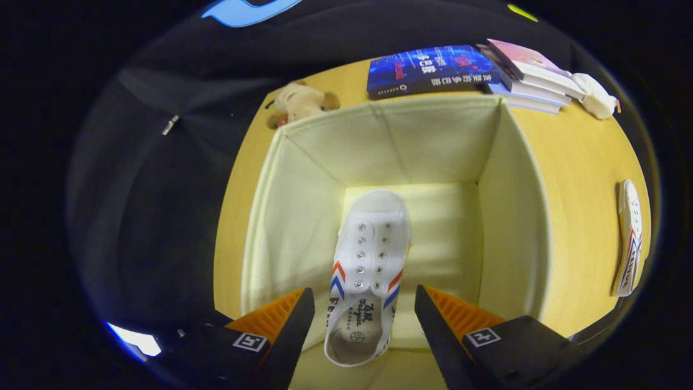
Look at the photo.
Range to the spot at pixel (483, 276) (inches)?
I'd estimate 7.1 in.
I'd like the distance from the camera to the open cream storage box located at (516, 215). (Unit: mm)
108 mm, roughly.
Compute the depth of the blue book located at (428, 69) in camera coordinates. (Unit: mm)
Estimated at 296 mm.
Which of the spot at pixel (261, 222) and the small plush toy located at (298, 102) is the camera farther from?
It's the small plush toy located at (298, 102).
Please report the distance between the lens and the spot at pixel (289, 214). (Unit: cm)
Roughly 17.7 cm.
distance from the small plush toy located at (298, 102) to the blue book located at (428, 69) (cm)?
They're about 27.9 cm apart.
